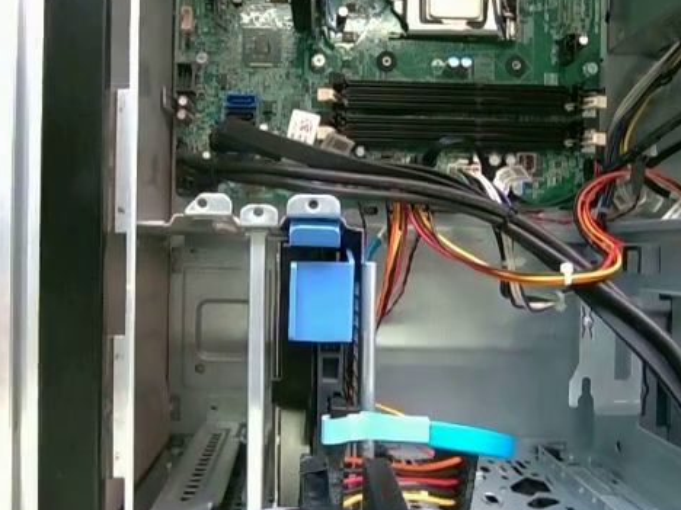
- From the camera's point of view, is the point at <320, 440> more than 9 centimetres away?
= yes
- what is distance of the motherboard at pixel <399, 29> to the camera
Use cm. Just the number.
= 32.9
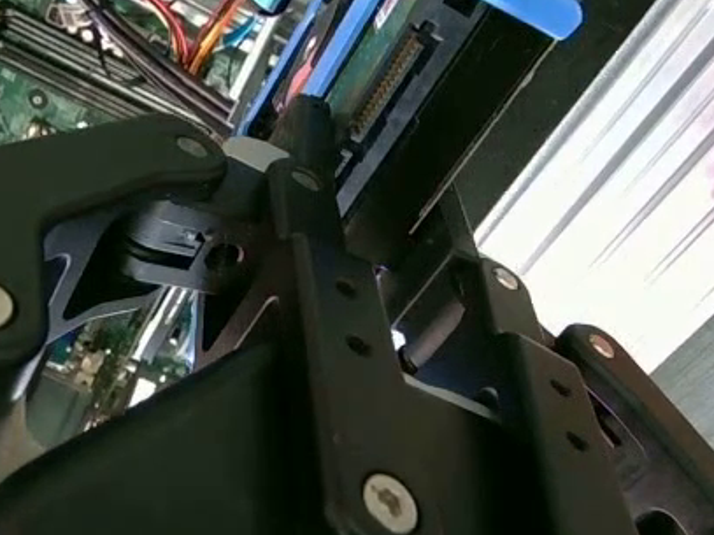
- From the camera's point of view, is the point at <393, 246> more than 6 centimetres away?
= yes
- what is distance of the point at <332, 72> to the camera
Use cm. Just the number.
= 15.1
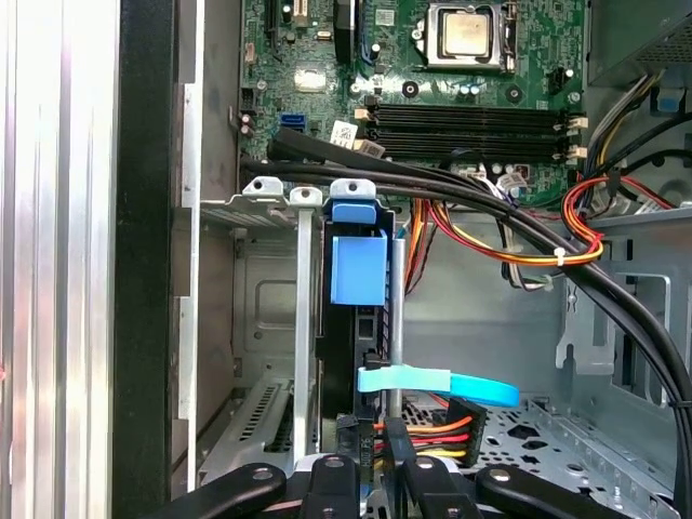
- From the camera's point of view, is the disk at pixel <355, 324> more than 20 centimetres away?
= no
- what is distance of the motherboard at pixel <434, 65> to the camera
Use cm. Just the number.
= 29.9
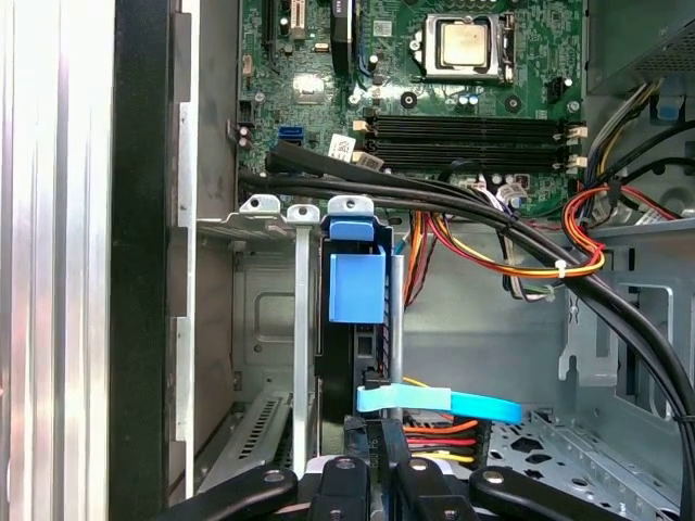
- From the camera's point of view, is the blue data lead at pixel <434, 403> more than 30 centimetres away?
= no
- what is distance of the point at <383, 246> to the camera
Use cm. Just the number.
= 17.2
